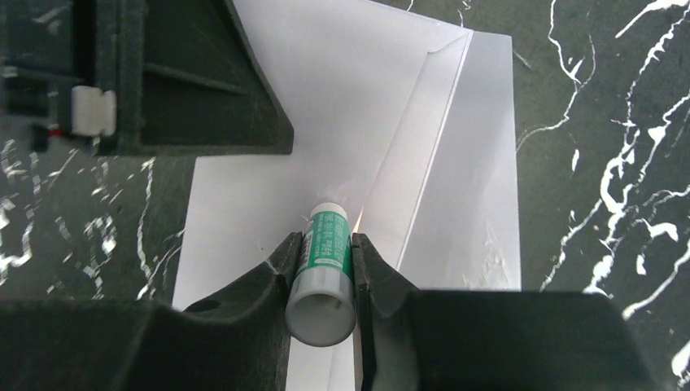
<question>What's the depth of point x=331, y=28 in this frame (millimeters)?</question>
<answer>approximately 156 mm</answer>
<question>Straight-line distance, point x=298, y=315 to point x=45, y=187 (millimeters)?</question>
<answer>approximately 159 mm</answer>
<question>camera to point x=462, y=46 longer than camera to point x=508, y=301? True or false?</question>
<answer>true</answer>
<question>Taking 80 mm as the threshold, is point x=45, y=187 beyond it from the camera? True or false?</question>
<answer>true</answer>
<question>Determine the distance from point x=664, y=236 to point x=462, y=46. In millimeters, please.</question>
<answer>approximately 143 mm</answer>
<question>Which is closer to where the photo was taken from, point x=664, y=236 or point x=298, y=315?</question>
<answer>point x=298, y=315</answer>
<question>How far away does point x=583, y=142 sit from the point where this was shot (millimeters)?</question>
<answer>approximately 168 mm</answer>
